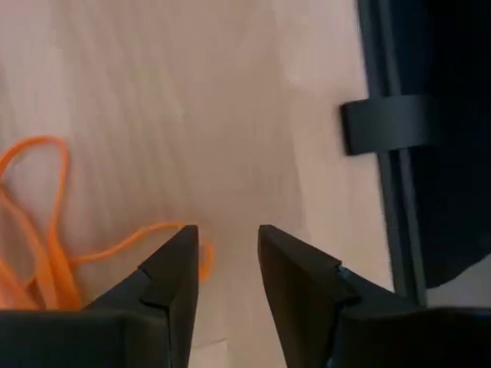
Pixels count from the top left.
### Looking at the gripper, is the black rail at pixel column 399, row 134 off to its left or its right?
Right

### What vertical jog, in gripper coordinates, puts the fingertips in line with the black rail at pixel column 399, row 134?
Up 26 mm

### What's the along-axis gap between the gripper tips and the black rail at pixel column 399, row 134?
~57 mm

